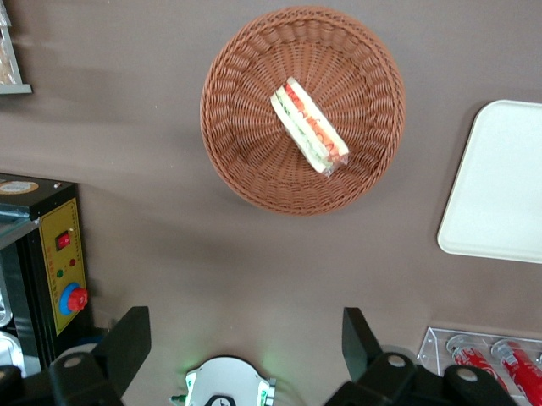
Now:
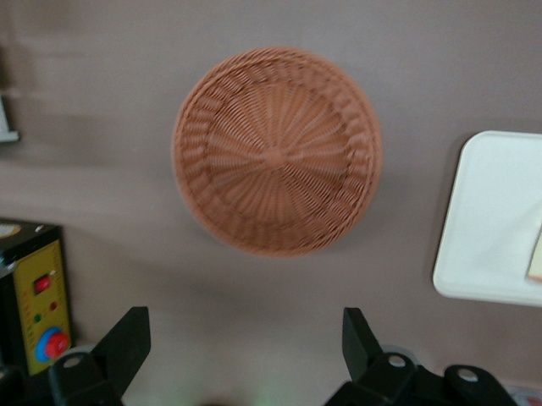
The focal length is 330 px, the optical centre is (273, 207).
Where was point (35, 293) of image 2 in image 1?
[58, 248]
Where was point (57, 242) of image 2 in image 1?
[74, 199]
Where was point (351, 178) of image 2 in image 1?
[372, 142]
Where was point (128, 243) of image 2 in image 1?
[146, 201]
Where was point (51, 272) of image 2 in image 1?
[70, 229]
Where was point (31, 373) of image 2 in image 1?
[57, 326]
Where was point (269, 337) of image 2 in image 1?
[282, 292]
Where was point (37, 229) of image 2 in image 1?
[55, 186]
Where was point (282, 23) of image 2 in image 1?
out of view
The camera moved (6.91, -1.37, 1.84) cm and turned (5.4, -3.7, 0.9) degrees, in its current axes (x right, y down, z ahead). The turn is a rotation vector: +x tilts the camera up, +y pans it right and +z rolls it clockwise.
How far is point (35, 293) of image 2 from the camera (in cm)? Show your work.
Match in image 1: (58, 248)
Lens distortion: small
Corrected for the turn = (58, 248) rotated by (-5.4, 3.7, -0.9) degrees = (85, 281)
Disparity in x = 85 - 35 = 50 px
Pixels from centre = 85 - 273 = -188 px
Depth = (focal length * move right - pixels from centre * move ahead) / disparity = (330 * 6.91 - (-188) * 1.84) / 50 = (2280.3 - (-345.92)) / 50 = 2626.22 / 50 = 52.5 cm
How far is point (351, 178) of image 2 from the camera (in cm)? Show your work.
Match in image 1: (372, 142)
Lens distortion: small
Corrected for the turn = (372, 142) rotated by (-5.4, 3.7, -0.9) degrees = (393, 171)
Disparity in x = 393 - 351 = 42 px
Pixels from centre = 393 - 273 = 120 px
Depth = (focal length * move right - pixels from centre * move ahead) / disparity = (330 * 6.91 - 120 * 1.84) / 42 = (2280.3 - 220.8) / 42 = 2059.5 / 42 = 49.0 cm
